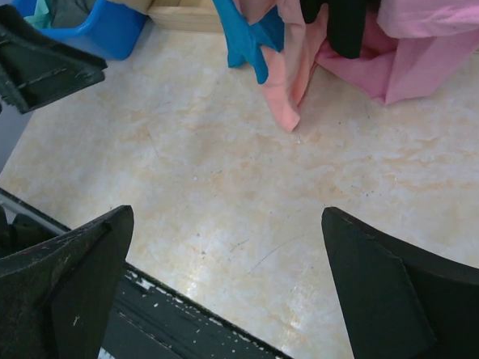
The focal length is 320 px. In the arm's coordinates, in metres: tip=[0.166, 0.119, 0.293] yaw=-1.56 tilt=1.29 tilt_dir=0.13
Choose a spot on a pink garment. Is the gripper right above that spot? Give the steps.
Pink garment: at (395, 69)
Where the gripper would land: (320, 265)
Error right in the picture ≈ 0.117 m
Error up in the picture ≈ 0.204 m
Picture right, in the arm's axes = (cos(yaw), sin(yaw)) = (cos(-1.56), sin(-1.56)) = (0.011, -1.000)
Picture up, in the arm's axes = (-sin(yaw), cos(yaw)) = (1.000, 0.011)
Move = error right · picture right + error up · picture up = 0.117 · (0.011, -1.000) + 0.204 · (1.000, 0.011) = (0.205, -0.115) m
New position = tip + move = (0.166, 0.119) + (0.205, -0.115) = (0.371, 0.004) m
Length of the move = √(0.205² + (-0.115)²) = 0.235 m
Lined up (within 0.02 m)? 0.235 ≥ 0.02, so no
